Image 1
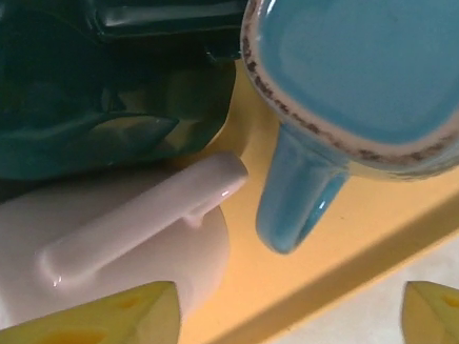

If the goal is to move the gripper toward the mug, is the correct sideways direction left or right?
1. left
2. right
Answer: 2.
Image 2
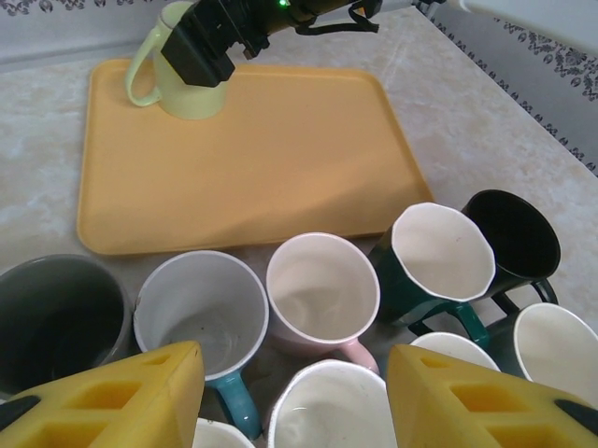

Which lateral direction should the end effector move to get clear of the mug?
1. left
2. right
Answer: 2.
